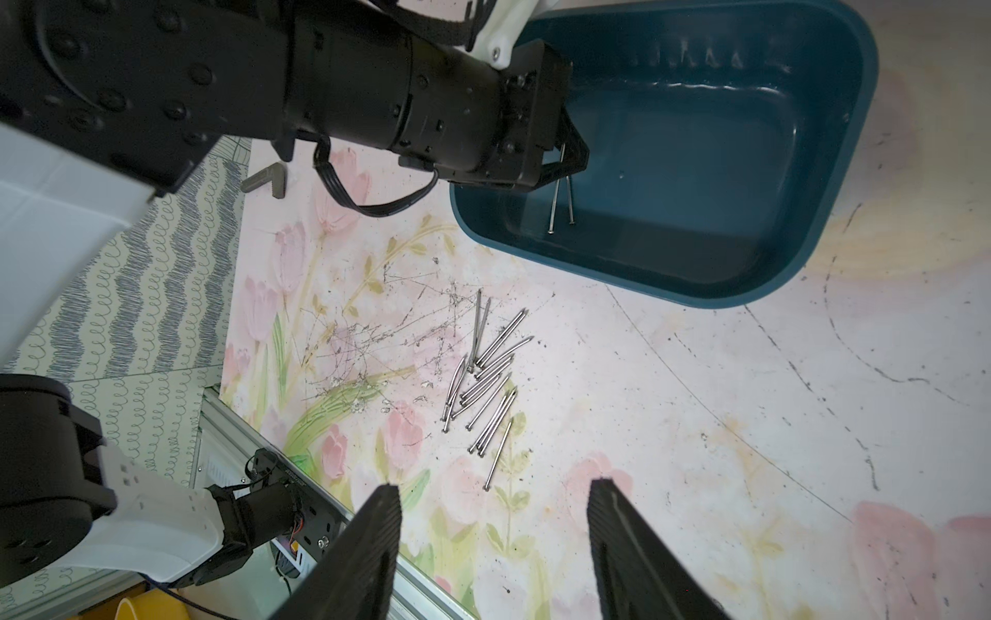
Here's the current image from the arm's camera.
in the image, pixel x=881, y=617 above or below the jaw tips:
below
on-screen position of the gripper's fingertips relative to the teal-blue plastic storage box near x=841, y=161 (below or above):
below
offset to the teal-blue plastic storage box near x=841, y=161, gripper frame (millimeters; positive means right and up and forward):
[174, 69, 124]
